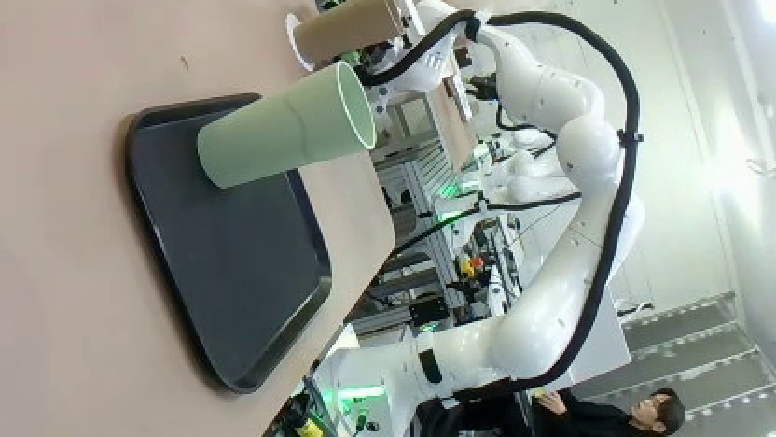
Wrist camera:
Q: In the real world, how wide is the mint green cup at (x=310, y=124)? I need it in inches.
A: 2.7
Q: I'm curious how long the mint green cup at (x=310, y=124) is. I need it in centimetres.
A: 17.3
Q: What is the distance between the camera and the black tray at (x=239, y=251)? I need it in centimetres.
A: 65.8
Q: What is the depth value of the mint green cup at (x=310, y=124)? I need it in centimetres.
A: 58.7
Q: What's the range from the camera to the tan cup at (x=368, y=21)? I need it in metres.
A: 0.968
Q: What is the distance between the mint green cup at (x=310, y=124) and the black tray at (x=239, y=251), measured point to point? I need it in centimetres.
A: 15.5
